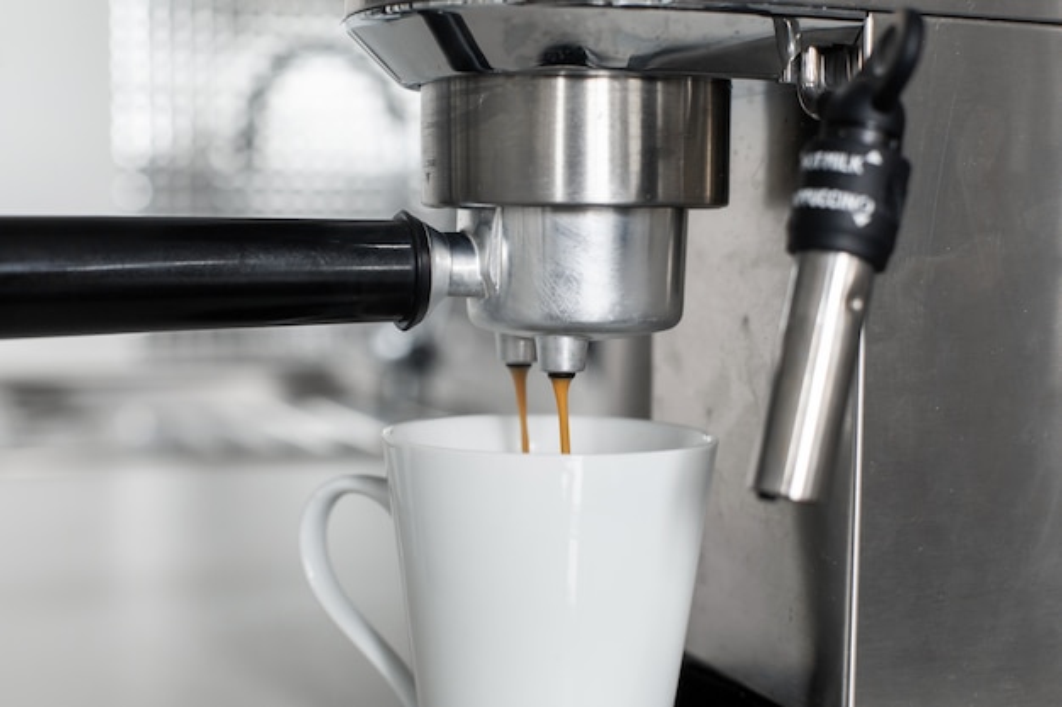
Query: How broad is the chrome portafilter basket?
A. 146 millimetres
B. 76 millimetres
C. 39 millimetres
Result: B
Query: How long is the steam wand, measured along its longest visible side?
A. 226 millimetres
B. 50 millimetres
C. 107 millimetres
Result: C
